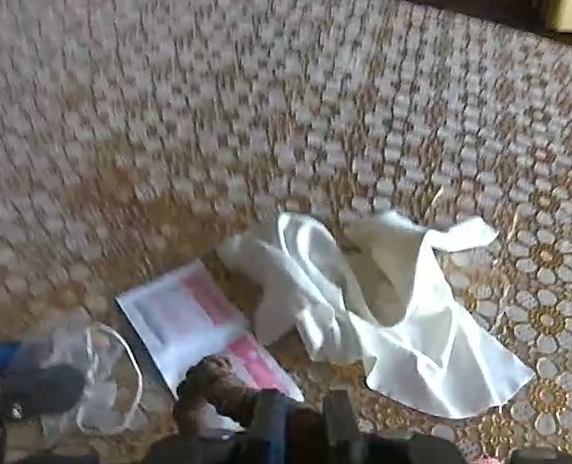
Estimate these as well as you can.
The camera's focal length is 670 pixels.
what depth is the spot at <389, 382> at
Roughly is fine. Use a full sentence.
The distance from the camera to the spot at <389, 382> is 29 cm.
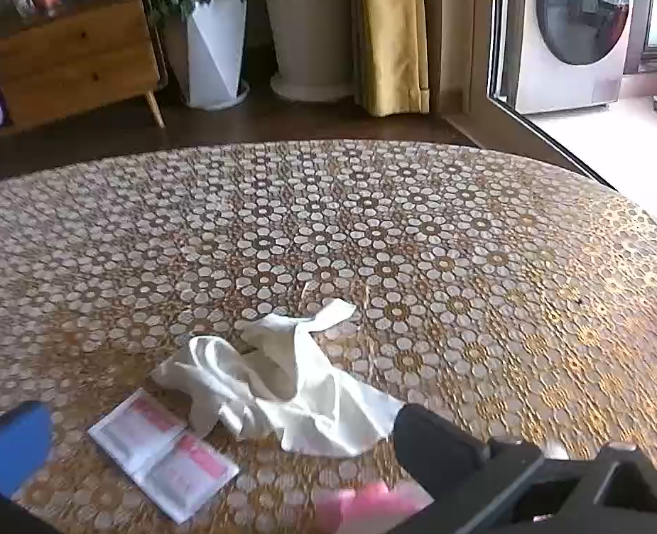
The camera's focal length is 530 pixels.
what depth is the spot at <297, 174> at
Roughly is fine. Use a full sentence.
The distance from the camera to the spot at <297, 174> is 52 cm.
